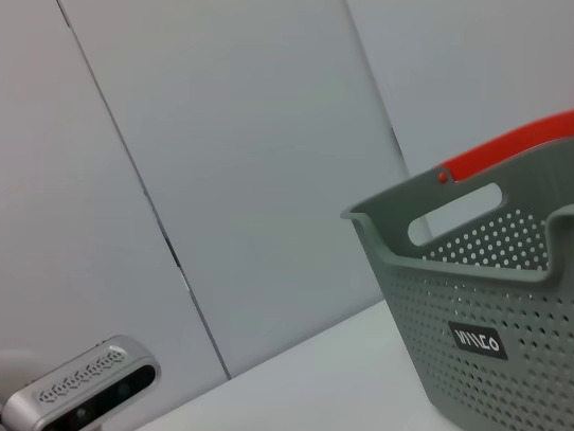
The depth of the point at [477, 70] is 0.762 metres.
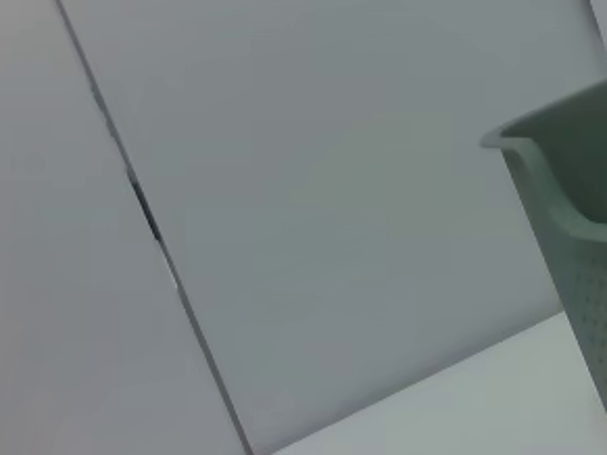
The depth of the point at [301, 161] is 0.904 metres.
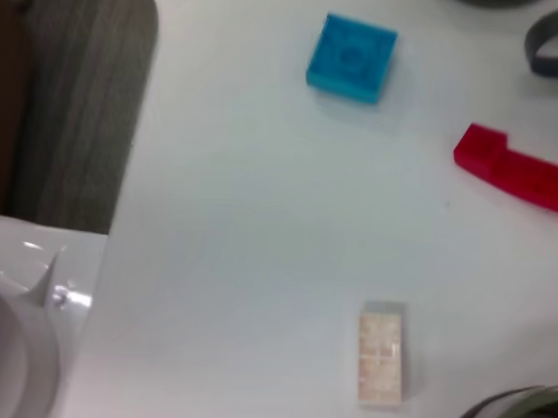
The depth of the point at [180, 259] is 0.251 metres.
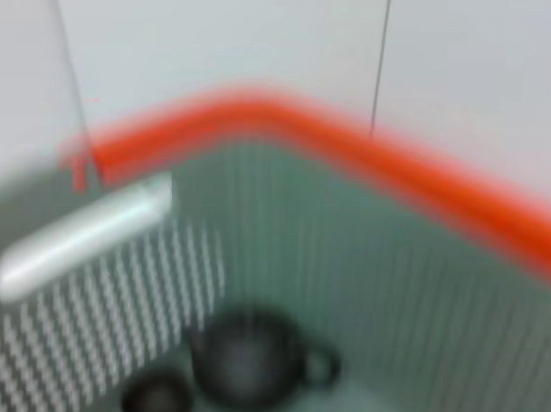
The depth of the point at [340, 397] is 0.405 metres.
